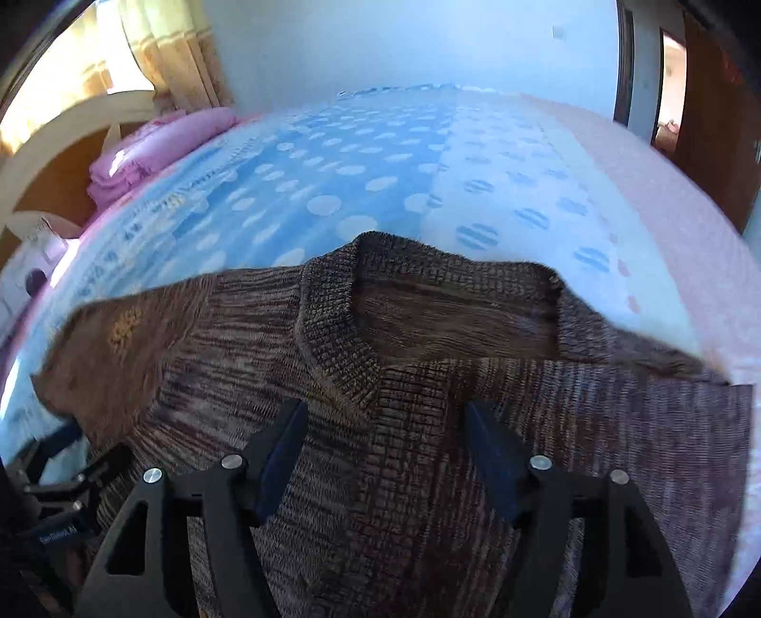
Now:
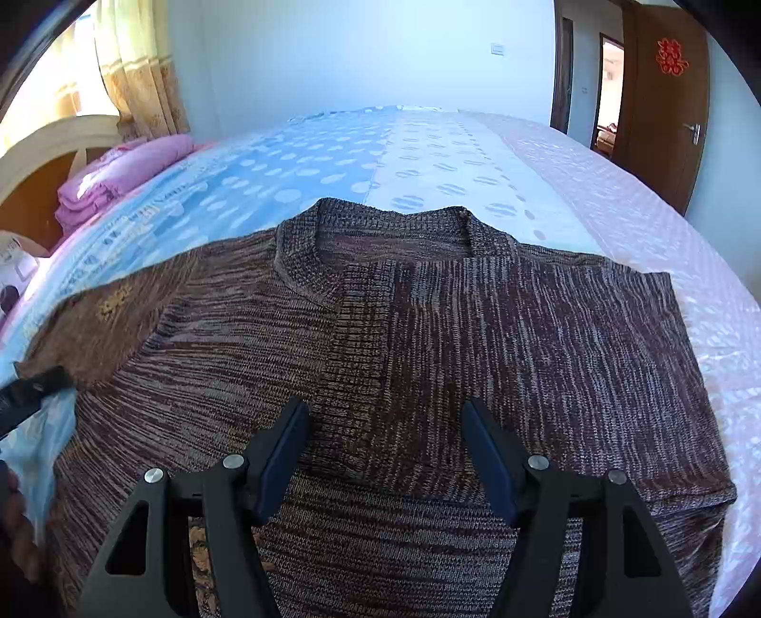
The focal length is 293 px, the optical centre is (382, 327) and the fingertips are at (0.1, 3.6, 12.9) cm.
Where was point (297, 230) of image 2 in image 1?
[328, 277]
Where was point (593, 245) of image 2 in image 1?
[685, 323]
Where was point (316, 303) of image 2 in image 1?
[345, 414]
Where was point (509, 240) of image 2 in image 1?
[605, 331]
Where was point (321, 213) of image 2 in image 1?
[362, 253]
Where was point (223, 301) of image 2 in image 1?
[231, 379]
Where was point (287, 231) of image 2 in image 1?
[315, 276]
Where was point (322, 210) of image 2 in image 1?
[363, 249]
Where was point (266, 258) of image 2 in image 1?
[286, 316]
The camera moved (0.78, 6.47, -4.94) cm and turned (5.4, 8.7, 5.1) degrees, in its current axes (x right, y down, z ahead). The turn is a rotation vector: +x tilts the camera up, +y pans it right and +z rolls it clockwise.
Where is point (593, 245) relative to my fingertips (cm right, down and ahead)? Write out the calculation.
Match in image 1: (685, 323)
Lens distortion: too large to triangulate
Estimated depth: about 20.3 cm
Right of the camera: about 18.8 cm
Down from the camera: about -7.3 cm
Offset = (right, down, depth) - fingertips = (18.8, -7.3, 20.3) - (0.1, 3.6, 12.9) = (18.7, -10.9, 7.4) cm
Between the fingers? no
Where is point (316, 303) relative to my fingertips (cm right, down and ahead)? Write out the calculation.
Match in image 1: (345, 414)
Lens distortion: small
Corrected for the turn = (345, 414) rotated by (-5.4, -8.7, -5.1) degrees = (306, 453)
Shift in y = 453 - 303 = 150 px
Pixels from centre = 453 - 327 = 126 px
Depth = (focal length * move down - pixels from centre * move ahead) / shift = (293 * 6.47 - 126 * (-4.94)) / 150 = (1895.71 - (-622.44)) / 150 = 2518.15 / 150 = 16.8 cm
Right of the camera = (x - centre x) * depth / focal length = (316 - 382) * 16.8 / 293 = -3.8 cm
Down from the camera = (y - centre y) * depth / focal length = (303 - 327) * 16.8 / 293 = -1.4 cm
Offset = (right, down, depth) - fingertips = (-3.8, -1.4, 16.8) - (0.1, 3.6, 12.9) = (-3.9, -5.0, 3.9) cm
Between the fingers? no
